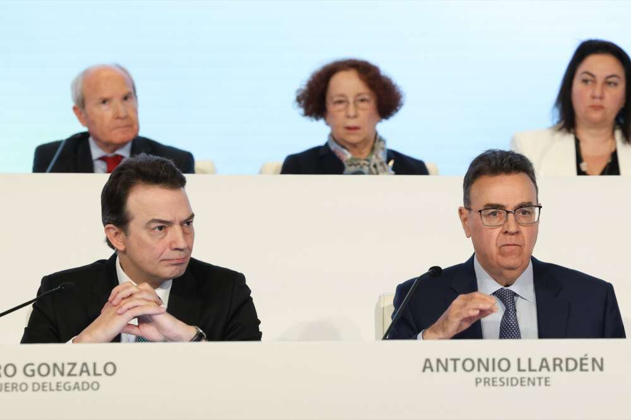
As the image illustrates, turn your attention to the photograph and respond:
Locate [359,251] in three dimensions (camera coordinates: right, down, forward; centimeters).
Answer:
(14, 13, 630)

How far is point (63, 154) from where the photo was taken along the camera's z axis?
7578 millimetres

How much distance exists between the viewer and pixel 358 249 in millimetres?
6309

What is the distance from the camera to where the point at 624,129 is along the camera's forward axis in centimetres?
736

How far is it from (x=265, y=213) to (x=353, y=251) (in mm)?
319

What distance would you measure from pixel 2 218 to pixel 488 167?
2.20m

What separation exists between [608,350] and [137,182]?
1904 mm

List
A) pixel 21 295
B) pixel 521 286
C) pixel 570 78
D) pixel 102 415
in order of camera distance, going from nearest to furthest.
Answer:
pixel 102 415 → pixel 521 286 → pixel 21 295 → pixel 570 78

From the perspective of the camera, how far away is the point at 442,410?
2.96m

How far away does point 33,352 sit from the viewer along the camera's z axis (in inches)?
117

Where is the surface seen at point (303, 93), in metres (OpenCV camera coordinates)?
(-0.05, -0.48, 8.14)

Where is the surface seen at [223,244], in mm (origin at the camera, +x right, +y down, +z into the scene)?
(-294, 111, 6285)

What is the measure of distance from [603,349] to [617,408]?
0.09m

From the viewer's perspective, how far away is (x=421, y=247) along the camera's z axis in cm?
629

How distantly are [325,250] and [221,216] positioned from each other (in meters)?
0.36

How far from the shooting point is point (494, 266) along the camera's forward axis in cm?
452

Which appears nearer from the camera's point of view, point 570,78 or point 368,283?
point 368,283

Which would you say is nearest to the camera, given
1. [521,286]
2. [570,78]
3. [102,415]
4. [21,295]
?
[102,415]

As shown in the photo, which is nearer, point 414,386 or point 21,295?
point 414,386

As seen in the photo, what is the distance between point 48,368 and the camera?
2.97 metres

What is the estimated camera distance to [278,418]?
2.97 m

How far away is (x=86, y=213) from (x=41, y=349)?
3.37 meters

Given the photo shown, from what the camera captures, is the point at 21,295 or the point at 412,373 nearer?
the point at 412,373
